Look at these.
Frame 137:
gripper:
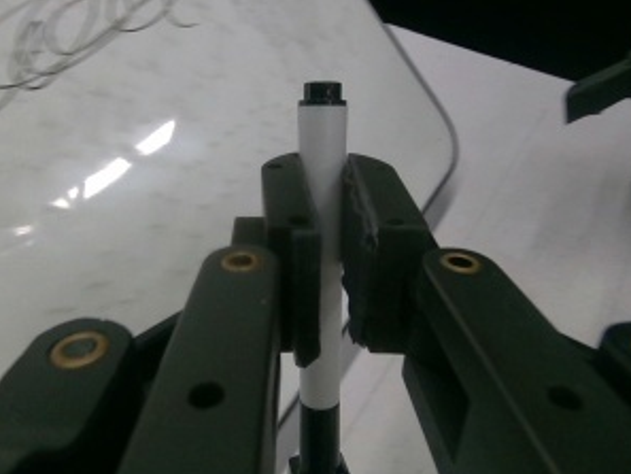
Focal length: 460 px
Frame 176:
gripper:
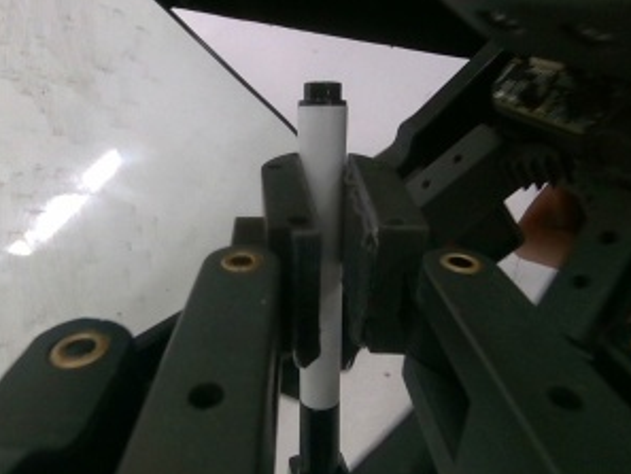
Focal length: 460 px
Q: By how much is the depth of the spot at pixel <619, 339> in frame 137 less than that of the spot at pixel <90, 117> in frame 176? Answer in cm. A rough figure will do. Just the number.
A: 14
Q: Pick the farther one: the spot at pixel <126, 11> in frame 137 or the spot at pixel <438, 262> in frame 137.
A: spot at pixel <126, 11> in frame 137
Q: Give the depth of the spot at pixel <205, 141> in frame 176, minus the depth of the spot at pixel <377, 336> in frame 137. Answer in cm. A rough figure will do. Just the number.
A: 15
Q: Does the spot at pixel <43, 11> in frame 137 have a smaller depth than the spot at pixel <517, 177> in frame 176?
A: Nope.
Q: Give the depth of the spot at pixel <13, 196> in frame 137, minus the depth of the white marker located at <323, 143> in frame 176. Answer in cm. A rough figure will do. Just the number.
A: 6
